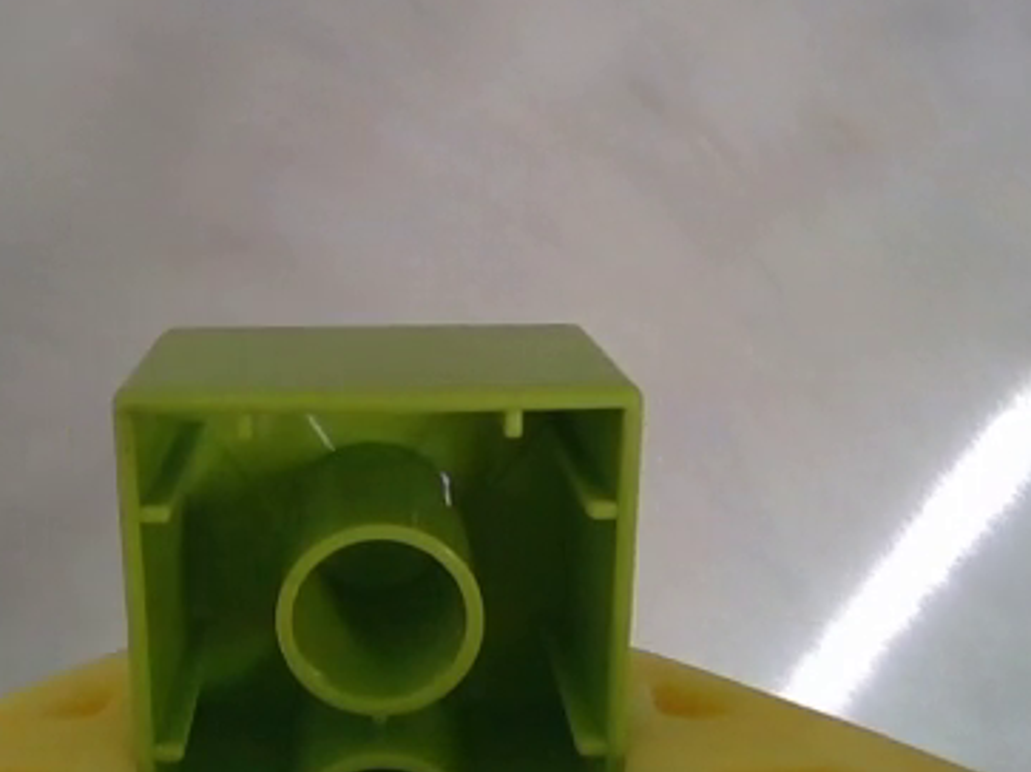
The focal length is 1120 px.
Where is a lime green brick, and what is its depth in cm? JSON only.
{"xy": [379, 517], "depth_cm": 6.8}
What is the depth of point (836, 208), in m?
0.199
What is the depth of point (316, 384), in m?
0.069
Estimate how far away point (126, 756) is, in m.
0.072
